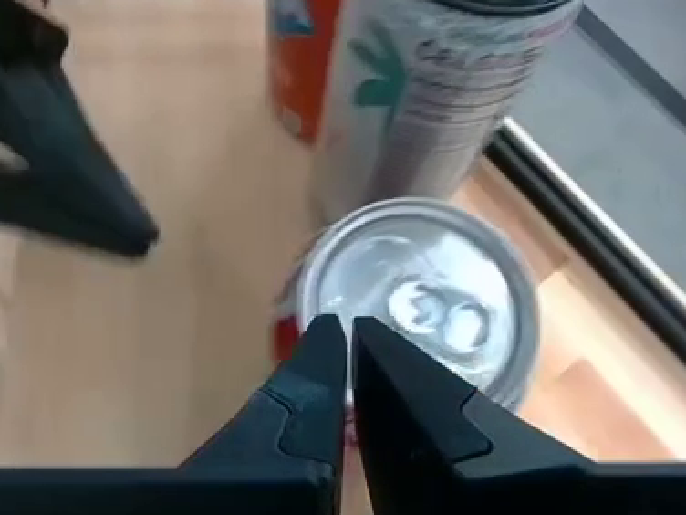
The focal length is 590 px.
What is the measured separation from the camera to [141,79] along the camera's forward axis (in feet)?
0.95

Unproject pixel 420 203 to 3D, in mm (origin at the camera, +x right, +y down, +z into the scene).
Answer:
(18, -13, 141)

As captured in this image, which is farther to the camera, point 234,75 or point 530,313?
point 234,75

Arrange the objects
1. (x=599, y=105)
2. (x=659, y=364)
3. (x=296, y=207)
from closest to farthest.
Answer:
(x=296, y=207) → (x=659, y=364) → (x=599, y=105)

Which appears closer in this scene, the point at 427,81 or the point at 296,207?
the point at 427,81

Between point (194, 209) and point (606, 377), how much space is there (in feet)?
1.00

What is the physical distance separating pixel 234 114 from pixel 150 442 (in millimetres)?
157

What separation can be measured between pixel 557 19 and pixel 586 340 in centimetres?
33.5

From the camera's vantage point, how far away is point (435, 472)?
0.209 feet

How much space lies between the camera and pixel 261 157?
0.28 m

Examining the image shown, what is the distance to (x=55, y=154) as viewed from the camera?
5.35 inches

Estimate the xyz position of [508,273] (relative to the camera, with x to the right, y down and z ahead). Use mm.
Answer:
(37, 3, 137)

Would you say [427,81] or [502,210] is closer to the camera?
[427,81]

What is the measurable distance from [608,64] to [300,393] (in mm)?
1810

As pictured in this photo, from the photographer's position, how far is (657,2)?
5.726ft

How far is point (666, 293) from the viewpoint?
429 millimetres

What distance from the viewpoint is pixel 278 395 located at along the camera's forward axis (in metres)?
0.07

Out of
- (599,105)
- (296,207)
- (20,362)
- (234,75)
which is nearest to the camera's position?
(20,362)

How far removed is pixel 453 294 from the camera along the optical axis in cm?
13.4

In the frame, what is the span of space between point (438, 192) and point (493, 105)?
5.2 cm

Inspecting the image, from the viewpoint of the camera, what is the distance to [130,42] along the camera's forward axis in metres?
0.30

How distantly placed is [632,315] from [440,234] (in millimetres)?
350

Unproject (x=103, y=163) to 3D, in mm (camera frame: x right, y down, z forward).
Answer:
(-62, -24, 149)
